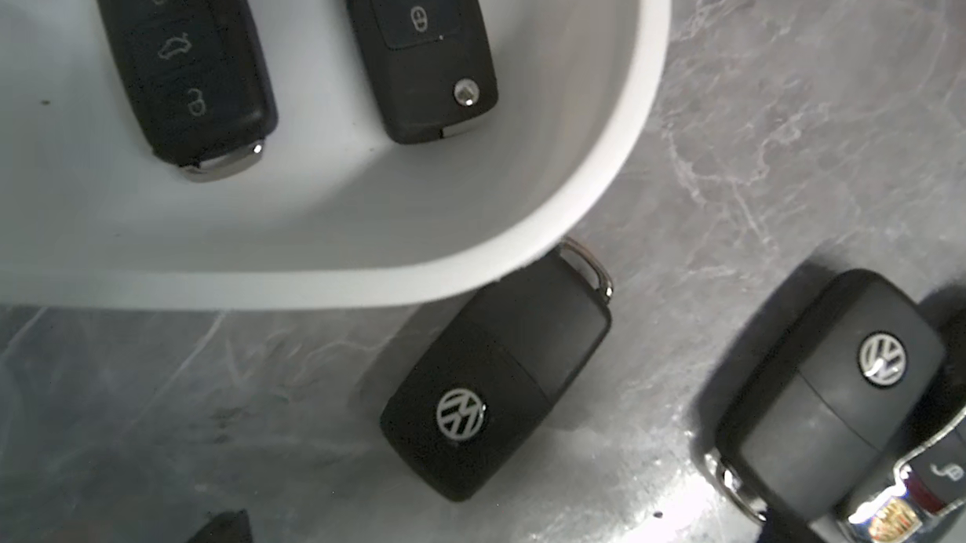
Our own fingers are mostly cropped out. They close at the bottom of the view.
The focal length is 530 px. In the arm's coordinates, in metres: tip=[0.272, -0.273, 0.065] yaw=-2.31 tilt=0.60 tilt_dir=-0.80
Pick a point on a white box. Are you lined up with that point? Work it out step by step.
White box: pixel (651, 12)
Spot straight below the gripper: (510, 472)
Offset right in the picture ≈ 0.023 m
Offset up in the picture ≈ 0.085 m
Picture right, in the arm's axes = (cos(yaw), sin(yaw)) = (cos(-2.31), sin(-2.31)) = (-0.674, -0.739)
Picture up, in the arm's axes = (-sin(yaw), cos(yaw)) = (0.739, -0.674)
Move = offset right · picture right + offset up · picture up = 0.023 · (-0.674, -0.739) + 0.085 · (0.739, -0.674) = (0.047, -0.074) m
Target = tip + move = (0.272, -0.273) + (0.047, -0.074) = (0.319, -0.347) m
Length of the move = √(0.047² + (-0.074)²) = 0.088 m
Lined up (within 0.02 m)? 0.088 ≥ 0.02, so no
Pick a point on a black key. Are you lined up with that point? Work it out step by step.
Black key: pixel (494, 392)
Spot straight below the gripper: (510, 472)
Offset right in the picture ≈ -0.004 m
Offset up in the picture ≈ 0.019 m
Picture right, in the arm's axes = (cos(yaw), sin(yaw)) = (cos(-2.31), sin(-2.31)) = (-0.674, -0.739)
Picture up, in the arm's axes = (-sin(yaw), cos(yaw)) = (0.739, -0.674)
Move = offset right · picture right + offset up · picture up = -0.004 · (-0.674, -0.739) + 0.019 · (0.739, -0.674) = (0.017, -0.010) m
Target = tip + move = (0.272, -0.273) + (0.017, -0.010) = (0.289, -0.283) m
Length of the move = √(0.017² + (-0.010)²) = 0.01972 m
Lined up (within 0.02 m)? 0.01972 < 0.02, so yes
